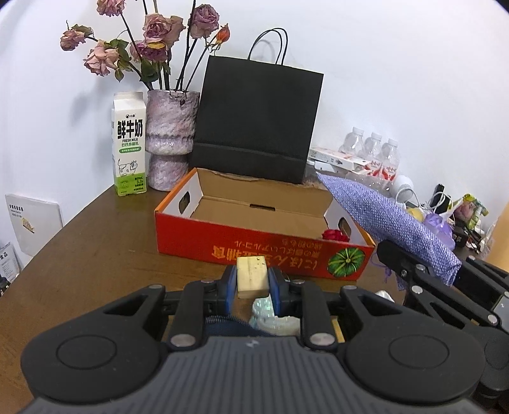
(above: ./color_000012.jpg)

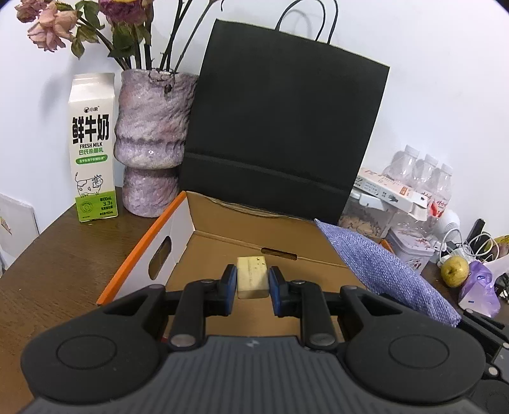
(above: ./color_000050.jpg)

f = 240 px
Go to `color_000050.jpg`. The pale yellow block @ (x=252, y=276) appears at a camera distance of 14 centimeters.
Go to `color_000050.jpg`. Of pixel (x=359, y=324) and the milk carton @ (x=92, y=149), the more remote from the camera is the milk carton @ (x=92, y=149).
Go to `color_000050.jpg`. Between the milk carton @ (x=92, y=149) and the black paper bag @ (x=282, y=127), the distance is 28 centimeters.
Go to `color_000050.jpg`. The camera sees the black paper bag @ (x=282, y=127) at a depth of 31 centimeters.
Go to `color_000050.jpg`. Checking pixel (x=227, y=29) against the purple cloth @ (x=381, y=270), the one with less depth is the purple cloth @ (x=381, y=270).
